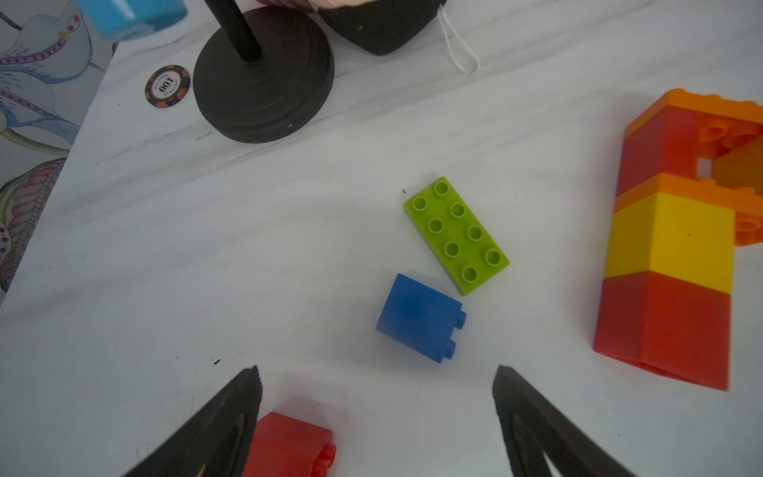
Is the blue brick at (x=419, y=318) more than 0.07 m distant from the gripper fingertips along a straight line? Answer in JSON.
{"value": false}

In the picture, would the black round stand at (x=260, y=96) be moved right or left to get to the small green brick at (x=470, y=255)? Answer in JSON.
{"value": "right"}

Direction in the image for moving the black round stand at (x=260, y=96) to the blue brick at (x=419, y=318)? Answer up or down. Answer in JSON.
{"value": "down"}

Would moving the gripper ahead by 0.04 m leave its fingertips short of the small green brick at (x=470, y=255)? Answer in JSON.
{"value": true}

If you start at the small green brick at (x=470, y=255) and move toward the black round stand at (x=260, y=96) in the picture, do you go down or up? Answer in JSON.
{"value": "up"}

